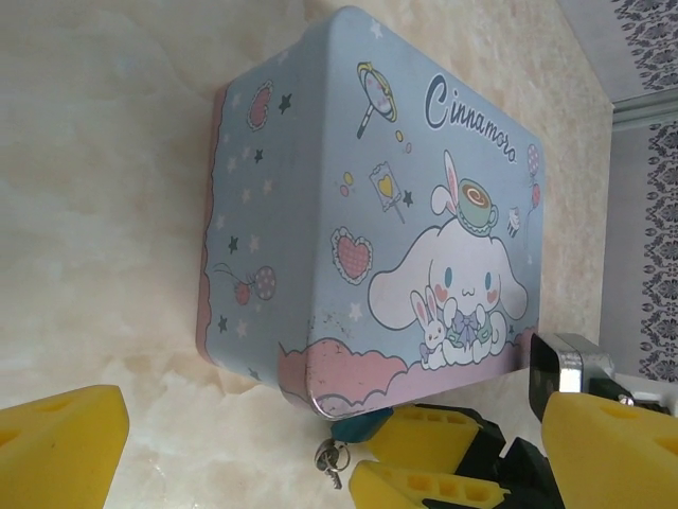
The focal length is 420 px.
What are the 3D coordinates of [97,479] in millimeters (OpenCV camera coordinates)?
(-48, 46, 85)

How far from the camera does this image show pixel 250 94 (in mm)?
156

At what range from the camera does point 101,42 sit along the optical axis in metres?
0.15

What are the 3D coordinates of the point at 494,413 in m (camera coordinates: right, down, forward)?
(0.142, 0.136, 0.363)

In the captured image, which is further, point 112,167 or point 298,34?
point 298,34

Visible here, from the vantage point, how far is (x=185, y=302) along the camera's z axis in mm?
170

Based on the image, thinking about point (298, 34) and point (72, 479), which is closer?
point (72, 479)

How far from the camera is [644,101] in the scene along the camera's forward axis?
2.203 ft

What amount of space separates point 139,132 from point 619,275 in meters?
0.74

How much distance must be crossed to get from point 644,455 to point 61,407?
10.3 centimetres

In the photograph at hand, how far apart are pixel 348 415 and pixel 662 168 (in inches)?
30.12

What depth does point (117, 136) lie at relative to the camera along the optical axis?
0.498 feet

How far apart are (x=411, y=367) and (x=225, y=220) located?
9.0cm

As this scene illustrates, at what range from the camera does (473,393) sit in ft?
1.10

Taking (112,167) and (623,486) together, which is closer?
(623,486)

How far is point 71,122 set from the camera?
0.14 m

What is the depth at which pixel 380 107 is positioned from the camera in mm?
139

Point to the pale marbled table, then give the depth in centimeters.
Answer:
[94, 212], 14.7 centimeters
